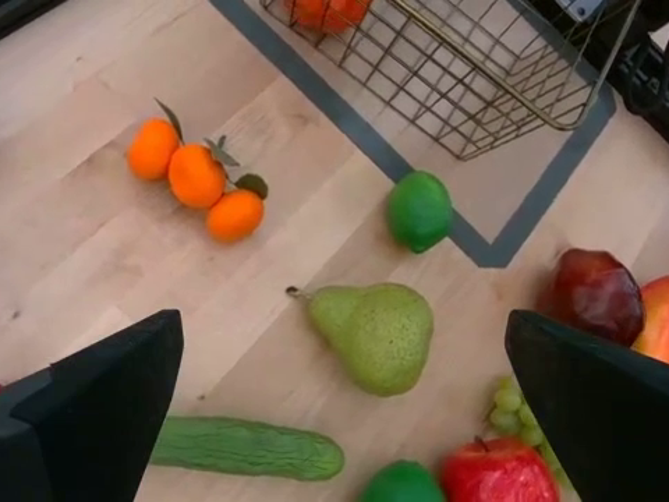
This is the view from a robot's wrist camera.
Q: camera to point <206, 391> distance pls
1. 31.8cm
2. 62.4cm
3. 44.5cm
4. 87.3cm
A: 1
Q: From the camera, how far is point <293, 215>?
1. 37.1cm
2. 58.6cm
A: 1
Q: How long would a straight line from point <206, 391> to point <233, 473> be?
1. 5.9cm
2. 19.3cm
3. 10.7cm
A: 1
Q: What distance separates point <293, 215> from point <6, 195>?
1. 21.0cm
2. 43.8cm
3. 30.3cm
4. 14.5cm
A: 1
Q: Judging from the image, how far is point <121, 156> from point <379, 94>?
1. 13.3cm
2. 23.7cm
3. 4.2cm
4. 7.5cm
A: 2
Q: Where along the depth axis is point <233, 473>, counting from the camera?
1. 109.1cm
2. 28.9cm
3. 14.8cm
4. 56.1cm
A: 2
